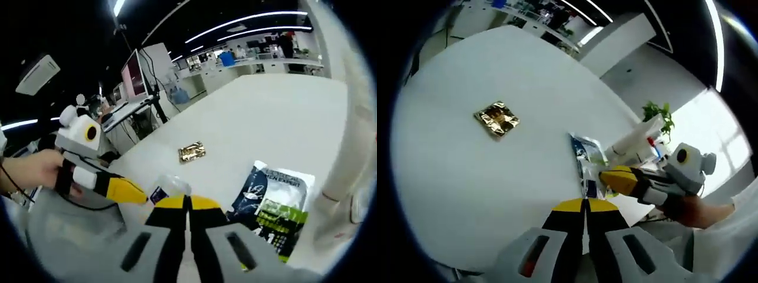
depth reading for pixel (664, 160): 996 mm
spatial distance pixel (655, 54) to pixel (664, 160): 3045 mm
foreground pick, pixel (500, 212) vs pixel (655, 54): Pixel (500, 212)
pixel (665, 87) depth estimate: 2085 mm
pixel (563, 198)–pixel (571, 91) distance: 377 mm
